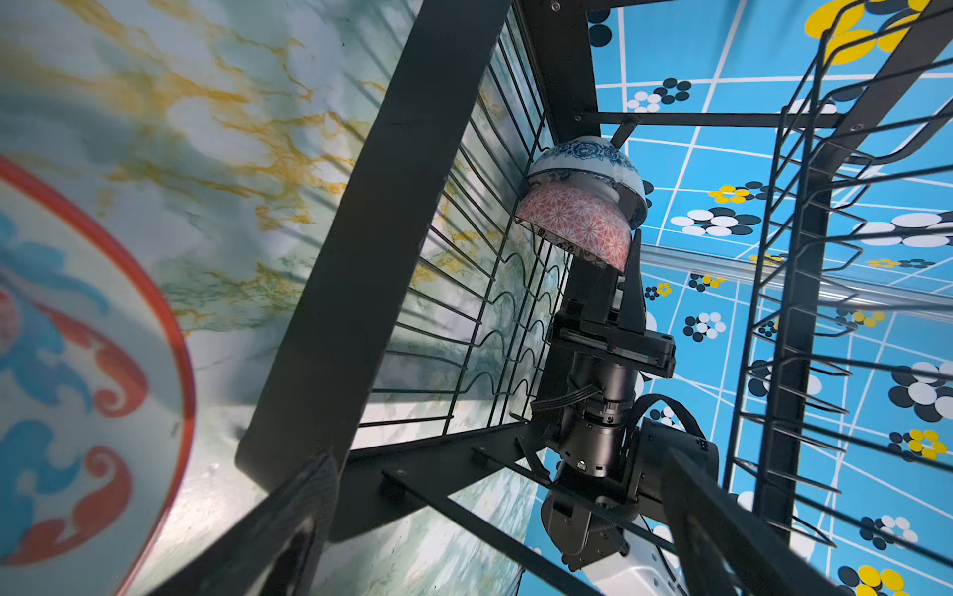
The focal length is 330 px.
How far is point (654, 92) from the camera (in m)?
0.370
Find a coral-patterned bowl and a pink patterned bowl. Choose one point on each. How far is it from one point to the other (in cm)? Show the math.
Coral-patterned bowl: pixel (97, 392), depth ≈ 7.3 cm
Pink patterned bowl: pixel (577, 220), depth ≈ 26.5 cm
Difference across the image ≈ 16.8 cm
Depth difference = 26.5 - 7.3 = 19.2 cm
Total distance = √(difference across the image² + depth difference²) = √(16.8² + 19.2²) = 25.5 cm
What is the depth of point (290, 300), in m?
0.152
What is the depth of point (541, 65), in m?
0.272
